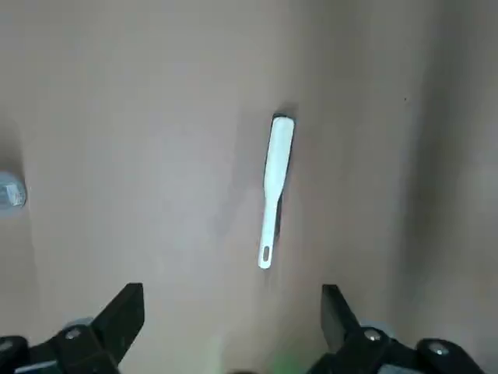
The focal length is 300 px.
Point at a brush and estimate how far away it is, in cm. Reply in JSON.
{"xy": [273, 187], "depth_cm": 55.2}
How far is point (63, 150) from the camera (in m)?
0.589
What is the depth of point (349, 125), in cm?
58.0
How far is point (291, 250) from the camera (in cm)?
63.6
